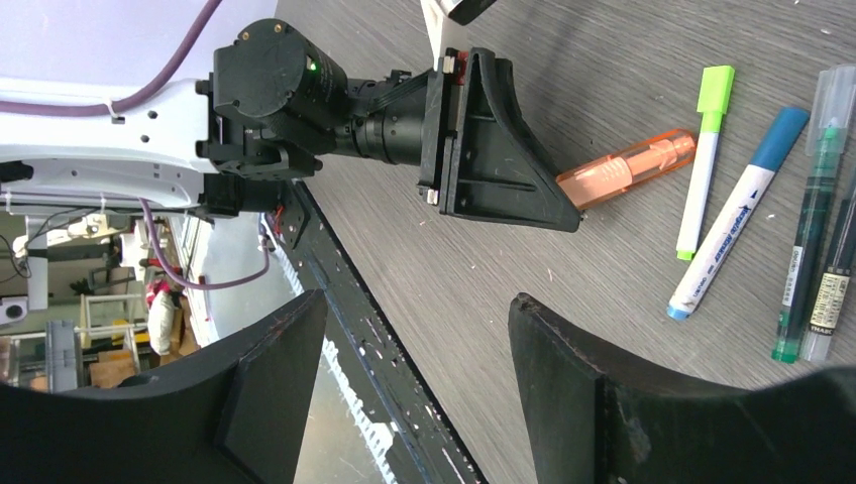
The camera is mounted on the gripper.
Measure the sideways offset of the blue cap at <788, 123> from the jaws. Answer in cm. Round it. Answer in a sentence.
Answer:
The side-to-side move that centers the gripper on the blue cap at <788, 123> is 18 cm to the right.
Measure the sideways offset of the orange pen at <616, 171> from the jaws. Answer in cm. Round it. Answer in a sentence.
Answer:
The side-to-side move that centers the gripper on the orange pen at <616, 171> is 12 cm to the right.
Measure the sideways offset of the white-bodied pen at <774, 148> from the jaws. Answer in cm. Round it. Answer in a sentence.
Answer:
The side-to-side move that centers the gripper on the white-bodied pen at <774, 148> is 18 cm to the right.
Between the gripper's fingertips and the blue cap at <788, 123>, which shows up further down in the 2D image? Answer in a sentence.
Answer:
The gripper's fingertips are further down in the 2D image.
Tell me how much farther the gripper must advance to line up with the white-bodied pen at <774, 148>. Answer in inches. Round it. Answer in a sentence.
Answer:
The forward offset of the white-bodied pen at <774, 148> from the gripper's fingertips along the gripper's axis is 4 in.
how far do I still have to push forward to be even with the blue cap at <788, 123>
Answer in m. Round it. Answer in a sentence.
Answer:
Counting only the direction the gripper points, the blue cap at <788, 123> is ahead of the jaw tips by 0.10 m.
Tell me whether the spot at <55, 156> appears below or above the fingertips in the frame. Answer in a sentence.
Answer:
In the frame, the spot at <55, 156> is above the fingertips.
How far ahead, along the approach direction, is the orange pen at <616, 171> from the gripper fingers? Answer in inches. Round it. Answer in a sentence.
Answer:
The orange pen at <616, 171> lies ahead of the gripper tips, along the gripper axis, by 5 in.
